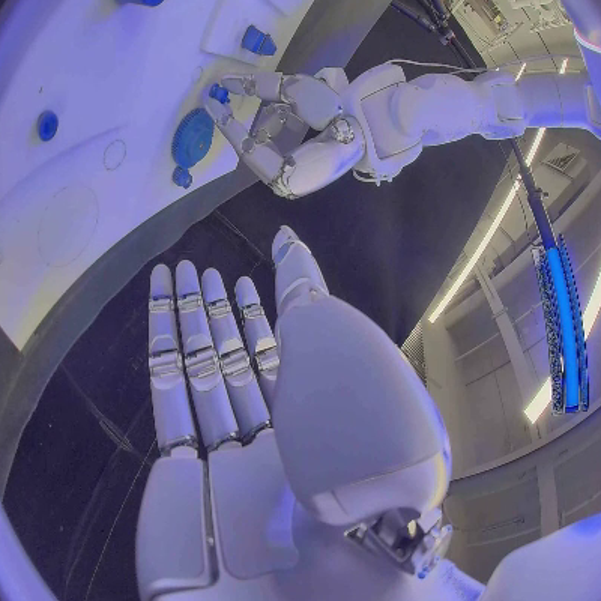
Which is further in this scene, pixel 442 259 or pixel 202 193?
pixel 442 259

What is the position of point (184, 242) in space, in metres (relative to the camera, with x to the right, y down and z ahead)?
(-0.569, -0.226, 0.890)

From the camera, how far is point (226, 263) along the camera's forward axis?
969 millimetres

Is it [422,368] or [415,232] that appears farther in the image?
[422,368]

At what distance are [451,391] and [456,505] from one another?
3.321ft

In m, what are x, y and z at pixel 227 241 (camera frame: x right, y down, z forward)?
(-0.382, -0.248, 1.012)

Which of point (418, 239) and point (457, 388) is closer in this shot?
point (418, 239)

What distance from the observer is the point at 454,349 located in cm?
238.7

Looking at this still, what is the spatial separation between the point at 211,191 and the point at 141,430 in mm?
646

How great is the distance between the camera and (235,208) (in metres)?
0.964

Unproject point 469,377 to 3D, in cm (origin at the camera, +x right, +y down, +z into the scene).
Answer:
(236.0, 86.8, 215.4)

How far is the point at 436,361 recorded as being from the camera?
6.006 ft

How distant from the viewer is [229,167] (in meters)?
0.341

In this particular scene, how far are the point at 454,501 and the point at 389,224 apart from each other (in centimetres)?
182.5

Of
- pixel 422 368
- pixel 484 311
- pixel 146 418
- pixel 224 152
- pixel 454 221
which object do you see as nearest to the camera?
pixel 224 152

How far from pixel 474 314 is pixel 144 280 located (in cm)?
366.0

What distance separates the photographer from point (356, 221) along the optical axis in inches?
37.12

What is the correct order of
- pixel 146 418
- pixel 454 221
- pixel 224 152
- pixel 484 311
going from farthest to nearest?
pixel 484 311
pixel 454 221
pixel 146 418
pixel 224 152

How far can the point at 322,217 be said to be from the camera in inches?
37.14

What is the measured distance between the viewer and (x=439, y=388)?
5.303 ft

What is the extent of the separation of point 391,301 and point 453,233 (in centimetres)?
47.3

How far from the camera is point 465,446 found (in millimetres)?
1478

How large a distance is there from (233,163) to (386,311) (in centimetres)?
105.3
